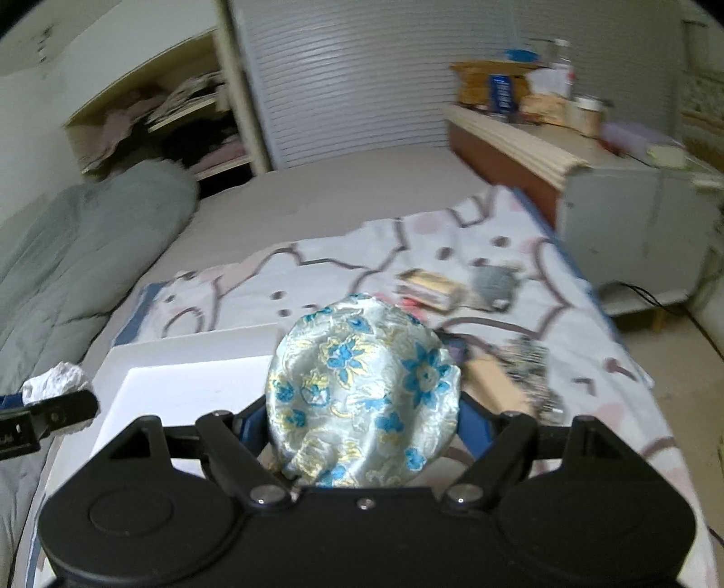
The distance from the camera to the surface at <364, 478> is 104 mm.
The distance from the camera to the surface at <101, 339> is 566 mm.
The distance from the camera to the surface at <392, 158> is 960 mm.
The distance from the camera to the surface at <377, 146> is 1064 mm.
